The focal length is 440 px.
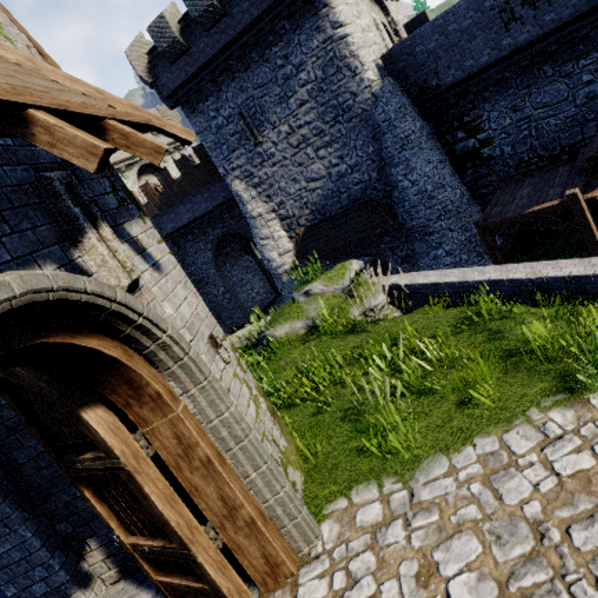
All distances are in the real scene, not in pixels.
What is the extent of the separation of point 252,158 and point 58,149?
19787 mm

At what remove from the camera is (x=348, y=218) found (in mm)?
20531

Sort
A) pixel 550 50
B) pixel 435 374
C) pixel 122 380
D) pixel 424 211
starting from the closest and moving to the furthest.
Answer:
pixel 122 380, pixel 435 374, pixel 550 50, pixel 424 211

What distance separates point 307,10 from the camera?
1665 centimetres

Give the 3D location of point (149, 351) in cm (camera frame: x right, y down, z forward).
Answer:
(-135, 45, 419)

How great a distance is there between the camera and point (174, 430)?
4421 mm

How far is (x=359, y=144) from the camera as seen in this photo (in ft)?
61.4

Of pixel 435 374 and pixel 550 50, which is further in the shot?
pixel 550 50

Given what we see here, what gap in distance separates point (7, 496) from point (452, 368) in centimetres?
595

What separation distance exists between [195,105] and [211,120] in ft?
3.76

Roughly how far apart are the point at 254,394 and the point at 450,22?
16469 mm

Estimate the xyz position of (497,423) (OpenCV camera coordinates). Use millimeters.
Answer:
(2260, 1371, 5121)

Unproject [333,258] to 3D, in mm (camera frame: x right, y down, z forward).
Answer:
(1710, -2032, 21222)

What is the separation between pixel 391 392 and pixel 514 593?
3209 mm

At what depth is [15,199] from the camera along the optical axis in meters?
3.52

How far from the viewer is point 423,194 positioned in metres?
17.9

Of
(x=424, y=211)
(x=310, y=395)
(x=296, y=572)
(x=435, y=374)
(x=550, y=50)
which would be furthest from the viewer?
(x=424, y=211)

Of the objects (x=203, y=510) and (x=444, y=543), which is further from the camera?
(x=203, y=510)

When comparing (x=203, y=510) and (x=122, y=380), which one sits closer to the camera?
(x=122, y=380)

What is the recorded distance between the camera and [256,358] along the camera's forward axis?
1045 cm

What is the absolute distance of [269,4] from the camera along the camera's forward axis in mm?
16682

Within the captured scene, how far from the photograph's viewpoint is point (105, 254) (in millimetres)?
4109

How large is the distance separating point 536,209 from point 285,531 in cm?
1226
